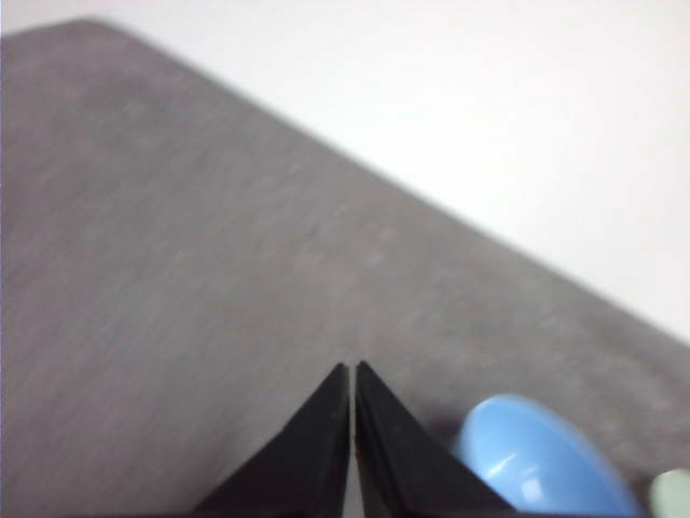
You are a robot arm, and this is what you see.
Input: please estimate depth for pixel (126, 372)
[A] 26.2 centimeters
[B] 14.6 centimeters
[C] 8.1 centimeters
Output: [A] 26.2 centimeters
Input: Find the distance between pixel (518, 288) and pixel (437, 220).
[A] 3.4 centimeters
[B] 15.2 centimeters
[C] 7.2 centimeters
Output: [B] 15.2 centimeters
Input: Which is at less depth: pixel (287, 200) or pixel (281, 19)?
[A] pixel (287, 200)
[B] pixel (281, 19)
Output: [A] pixel (287, 200)
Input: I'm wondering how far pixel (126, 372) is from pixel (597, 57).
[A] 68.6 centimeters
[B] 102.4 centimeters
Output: [A] 68.6 centimeters
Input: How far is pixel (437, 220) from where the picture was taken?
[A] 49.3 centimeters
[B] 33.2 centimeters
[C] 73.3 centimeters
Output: [C] 73.3 centimeters
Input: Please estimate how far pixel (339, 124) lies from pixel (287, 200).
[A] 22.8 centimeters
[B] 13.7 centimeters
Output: [A] 22.8 centimeters
